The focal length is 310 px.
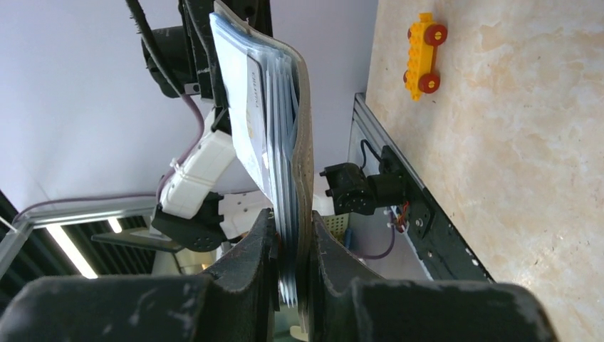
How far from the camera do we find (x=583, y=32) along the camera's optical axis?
24.3cm

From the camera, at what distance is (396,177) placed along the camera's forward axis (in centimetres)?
56.8

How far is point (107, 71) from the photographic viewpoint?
644 mm

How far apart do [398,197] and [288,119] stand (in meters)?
0.485

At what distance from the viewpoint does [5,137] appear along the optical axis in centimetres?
69.5

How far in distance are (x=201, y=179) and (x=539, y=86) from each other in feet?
1.341

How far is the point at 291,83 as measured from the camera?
111mm

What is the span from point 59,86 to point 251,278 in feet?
2.609

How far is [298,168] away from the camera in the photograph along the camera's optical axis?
4.45 inches

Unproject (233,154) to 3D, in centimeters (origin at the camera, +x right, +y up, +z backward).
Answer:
(-9.2, 2.5, -41.3)

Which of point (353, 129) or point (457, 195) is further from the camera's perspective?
point (353, 129)

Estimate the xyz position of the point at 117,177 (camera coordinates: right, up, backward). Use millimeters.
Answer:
(-494, -10, -819)

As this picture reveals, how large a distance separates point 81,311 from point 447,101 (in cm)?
46.6

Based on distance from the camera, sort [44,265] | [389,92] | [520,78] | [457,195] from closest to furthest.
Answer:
[520,78] < [457,195] < [389,92] < [44,265]

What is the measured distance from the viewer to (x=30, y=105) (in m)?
0.661

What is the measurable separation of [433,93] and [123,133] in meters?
0.691

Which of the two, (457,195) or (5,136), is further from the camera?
(5,136)

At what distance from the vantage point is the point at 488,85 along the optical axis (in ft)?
1.138

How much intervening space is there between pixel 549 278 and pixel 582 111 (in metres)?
0.163

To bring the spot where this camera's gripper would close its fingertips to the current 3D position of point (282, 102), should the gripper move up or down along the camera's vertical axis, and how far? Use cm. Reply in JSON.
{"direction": "up", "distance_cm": 4.6}

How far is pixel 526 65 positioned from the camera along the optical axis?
296 mm

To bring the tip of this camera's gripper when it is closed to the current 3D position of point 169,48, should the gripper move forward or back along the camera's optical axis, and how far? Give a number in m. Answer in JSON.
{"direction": "forward", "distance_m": 0.161}

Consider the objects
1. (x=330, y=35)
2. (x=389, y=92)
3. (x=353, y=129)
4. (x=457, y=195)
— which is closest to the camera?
(x=457, y=195)

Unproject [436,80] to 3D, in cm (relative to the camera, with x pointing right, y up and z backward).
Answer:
(19.1, 13.0, -43.3)

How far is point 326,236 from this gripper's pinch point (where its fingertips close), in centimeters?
4.5

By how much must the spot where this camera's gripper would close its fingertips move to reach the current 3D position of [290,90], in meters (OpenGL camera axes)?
(0.000, 0.050, 0.038)
